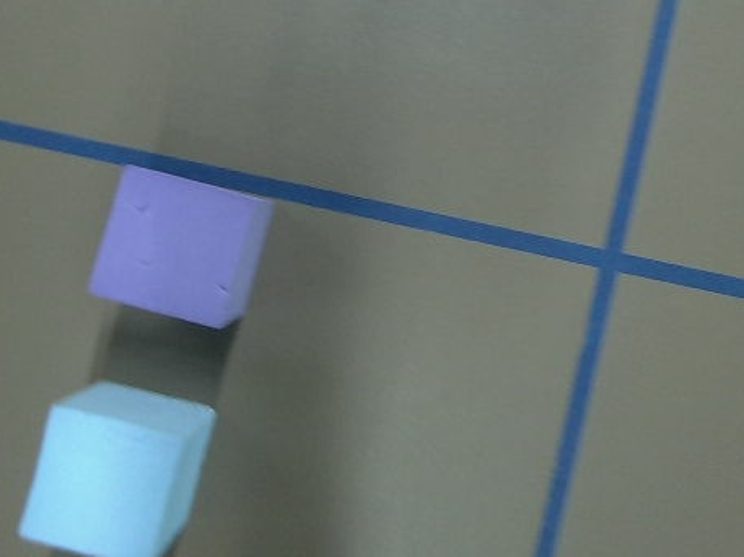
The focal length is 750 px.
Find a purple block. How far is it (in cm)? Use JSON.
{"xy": [181, 248], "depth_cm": 31.7}
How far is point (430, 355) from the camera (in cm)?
37.1
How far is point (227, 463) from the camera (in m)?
0.368
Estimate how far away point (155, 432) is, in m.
0.290
